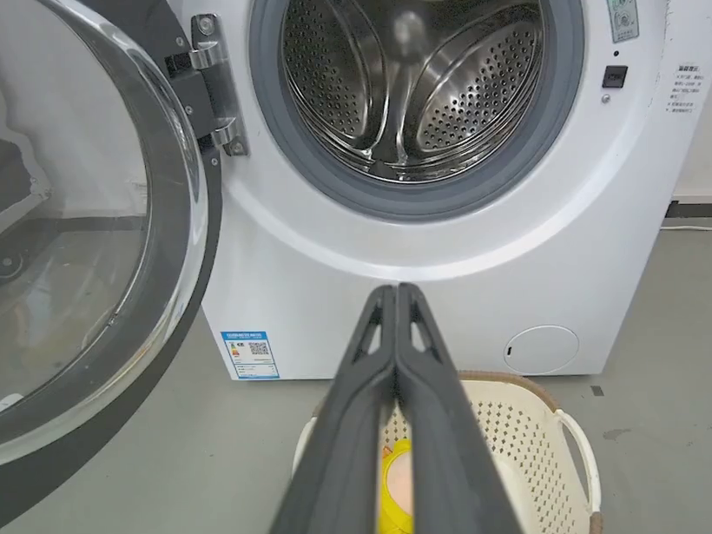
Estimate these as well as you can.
<question>Give the depth of the spot at pixel column 269, row 158 relative to the camera.
A. 50 centimeters
B. 27 centimeters</question>
<answer>A</answer>
<question>Let me know whether the spot at pixel column 459, row 87 is farther from the camera than 110 centimeters.
A. Yes
B. No</question>
<answer>B</answer>
<question>Find the distance between the spot at pixel column 346, row 185 and the camera.
A. 51 centimeters
B. 24 centimeters</question>
<answer>A</answer>
